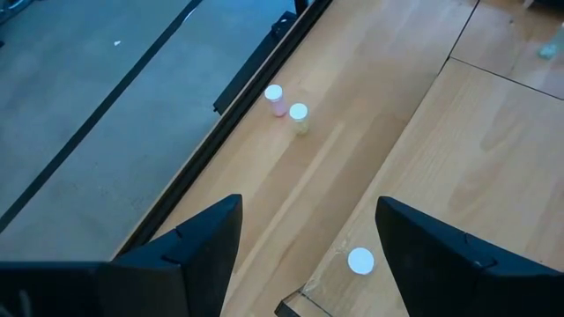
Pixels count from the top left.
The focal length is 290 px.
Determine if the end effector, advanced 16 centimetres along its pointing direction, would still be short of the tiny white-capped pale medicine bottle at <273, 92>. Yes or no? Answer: Yes
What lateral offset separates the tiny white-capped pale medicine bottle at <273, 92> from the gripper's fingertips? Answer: Something like 28 millimetres left.
